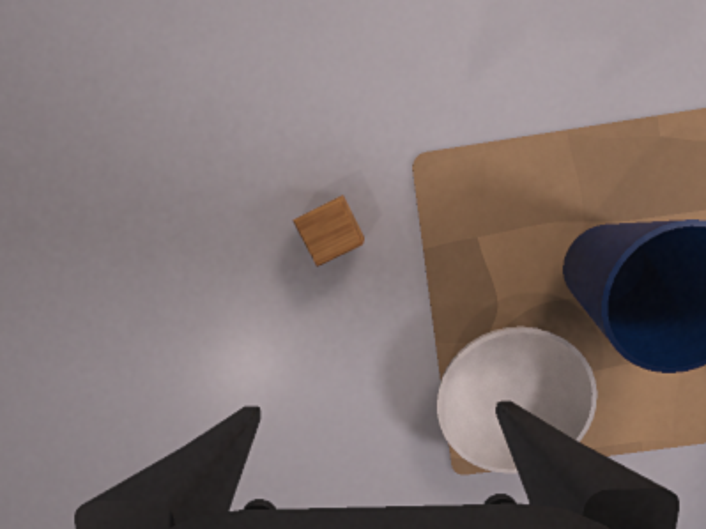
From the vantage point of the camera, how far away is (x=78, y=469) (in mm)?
367

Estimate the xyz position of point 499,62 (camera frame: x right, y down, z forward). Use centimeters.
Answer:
(8.9, -12.0, 29.4)

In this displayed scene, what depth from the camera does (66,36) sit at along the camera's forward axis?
0.309m

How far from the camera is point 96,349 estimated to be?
347 mm

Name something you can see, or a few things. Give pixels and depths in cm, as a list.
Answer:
- bowl (519, 379): 32.4 cm
- cube (329, 230): 28.8 cm
- cup (666, 289): 28.1 cm

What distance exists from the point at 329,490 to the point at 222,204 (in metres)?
0.225

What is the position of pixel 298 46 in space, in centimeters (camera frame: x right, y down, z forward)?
(-3.1, -12.8, 30.0)

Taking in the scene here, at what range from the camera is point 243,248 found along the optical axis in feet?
1.069

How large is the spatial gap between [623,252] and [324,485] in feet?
0.876

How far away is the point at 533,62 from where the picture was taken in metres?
0.292

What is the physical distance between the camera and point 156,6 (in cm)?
30.2

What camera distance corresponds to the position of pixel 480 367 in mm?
324

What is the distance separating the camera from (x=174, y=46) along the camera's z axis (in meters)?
0.305
